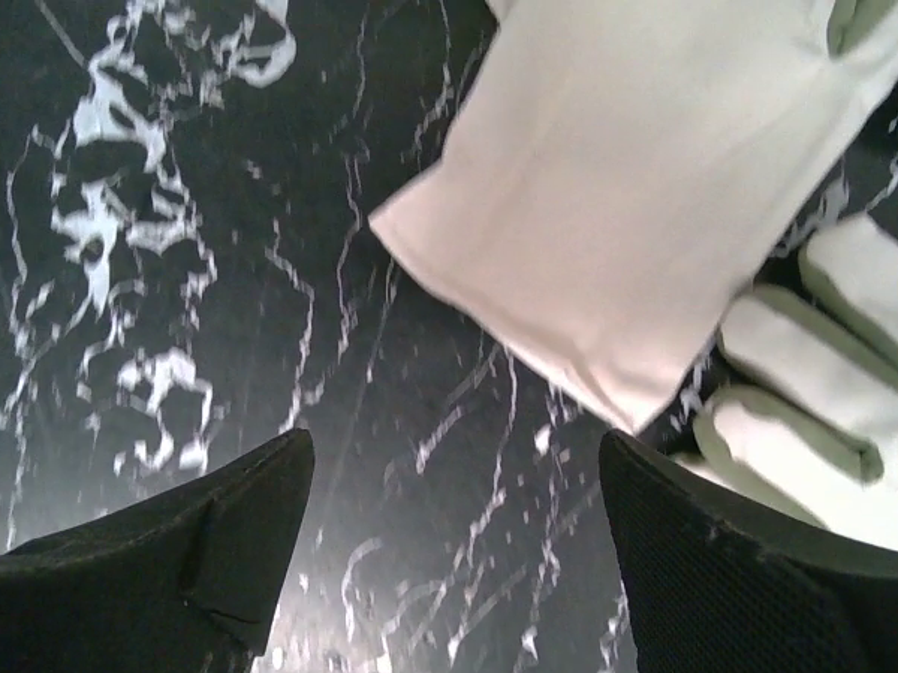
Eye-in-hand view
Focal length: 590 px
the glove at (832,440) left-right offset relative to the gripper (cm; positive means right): 14.3
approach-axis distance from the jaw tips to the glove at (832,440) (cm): 4.2
